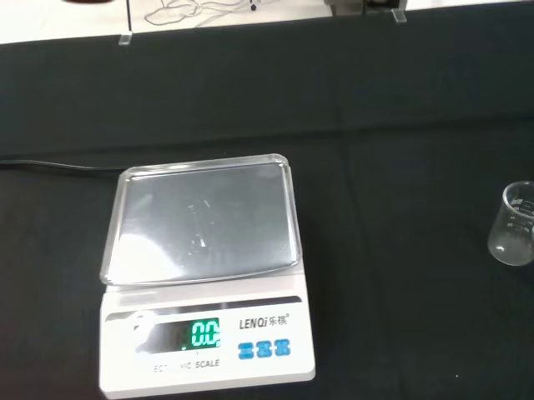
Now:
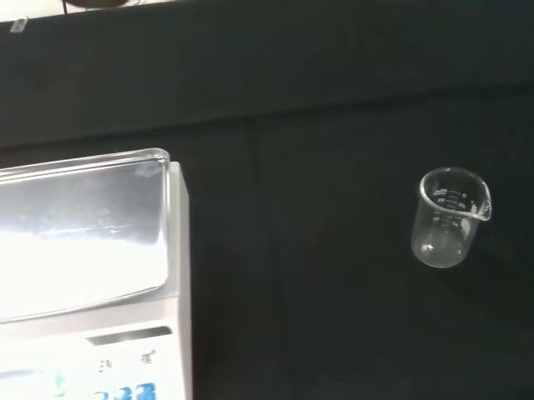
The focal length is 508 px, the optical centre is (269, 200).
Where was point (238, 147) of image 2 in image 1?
[330, 155]
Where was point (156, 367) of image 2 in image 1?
[290, 327]
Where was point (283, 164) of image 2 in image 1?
[370, 172]
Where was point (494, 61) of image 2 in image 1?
out of view
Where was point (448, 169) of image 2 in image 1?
[527, 183]
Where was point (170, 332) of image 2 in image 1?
[300, 300]
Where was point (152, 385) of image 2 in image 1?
[287, 341]
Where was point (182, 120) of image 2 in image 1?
[279, 130]
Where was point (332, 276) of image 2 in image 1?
[420, 267]
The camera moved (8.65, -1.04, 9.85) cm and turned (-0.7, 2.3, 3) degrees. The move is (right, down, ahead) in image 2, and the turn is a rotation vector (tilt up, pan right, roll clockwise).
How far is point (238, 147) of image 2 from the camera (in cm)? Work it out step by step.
Match in image 1: (330, 155)
Lens distortion: small
Without the rotation = (330, 155) rotated by (0.7, -2.3, -3) degrees = (307, 146)
Disparity in x = 307 − 238 = 69 px
Pixels from centre = 307 − 269 = 38 px
Depth = (focal length × move right − pixels from centre × move ahead) / disparity = (508 × 8.65 − 38 × 9.85) / 69 = (4394.2 − 374.3) / 69 = 4019.9 / 69 = 58.3 cm
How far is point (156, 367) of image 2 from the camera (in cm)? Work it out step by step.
Match in image 1: (290, 327)
Lens distortion: small
Without the rotation = (290, 327) rotated by (0.7, -2.3, -3) degrees = (276, 320)
Disparity in x = 276 − 156 = 120 px
Pixels from centre = 276 − 269 = 7 px
Depth = (focal length × move right − pixels from centre × move ahead) / disparity = (508 × 8.65 − 7 × 9.85) / 120 = (4394.2 − 68.95) / 120 = 4325.25 / 120 = 36.0 cm
